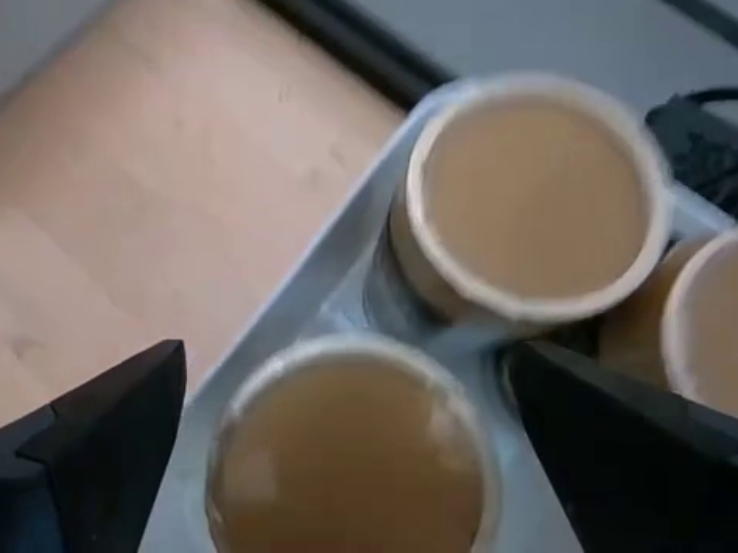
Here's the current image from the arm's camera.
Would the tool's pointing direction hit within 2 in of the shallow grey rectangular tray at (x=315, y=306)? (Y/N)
Y
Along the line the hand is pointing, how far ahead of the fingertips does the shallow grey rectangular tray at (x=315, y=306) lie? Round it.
10 cm along the approach axis.
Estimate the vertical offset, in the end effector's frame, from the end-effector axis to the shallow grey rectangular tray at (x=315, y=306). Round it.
It's 3 cm down.
